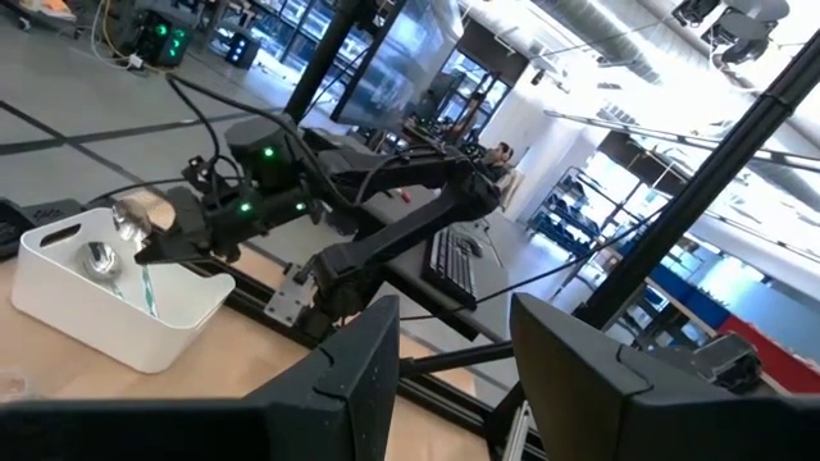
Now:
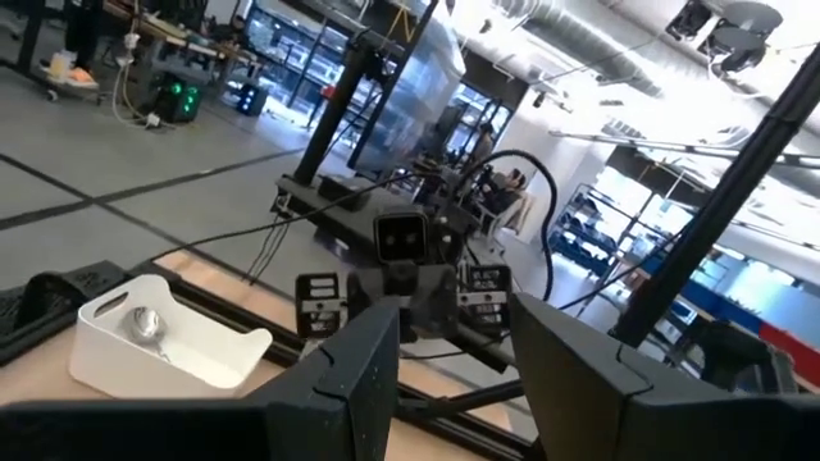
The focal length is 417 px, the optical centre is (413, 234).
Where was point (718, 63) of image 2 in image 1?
[719, 53]
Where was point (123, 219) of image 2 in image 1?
[97, 162]
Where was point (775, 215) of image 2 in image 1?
[755, 213]
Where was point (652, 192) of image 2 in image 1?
[640, 181]
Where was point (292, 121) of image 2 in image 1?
[284, 77]
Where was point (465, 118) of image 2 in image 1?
[461, 90]
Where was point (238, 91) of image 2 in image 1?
[229, 40]
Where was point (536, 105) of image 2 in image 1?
[534, 83]
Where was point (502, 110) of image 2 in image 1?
[500, 85]
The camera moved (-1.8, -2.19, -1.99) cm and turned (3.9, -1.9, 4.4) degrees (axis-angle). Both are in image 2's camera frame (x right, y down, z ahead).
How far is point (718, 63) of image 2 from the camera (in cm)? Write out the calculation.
Same point in image 1: (719, 53)
Lens distortion: small
Without the rotation = (719, 53) rotated by (-3.9, 1.9, -4.4) degrees = (718, 59)
Shift in y = 59 − 63 = -4 px, too small to triangulate
Depth by eye ≈ 345.2 cm
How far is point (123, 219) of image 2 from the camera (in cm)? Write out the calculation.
Same point in image 1: (97, 162)
Lens distortion: small
Without the rotation = (97, 162) rotated by (-3.9, 1.9, -4.4) degrees = (117, 215)
Shift in x = 117 − 123 = -6 px, too small to triangulate
Depth by eye ≈ 234.3 cm
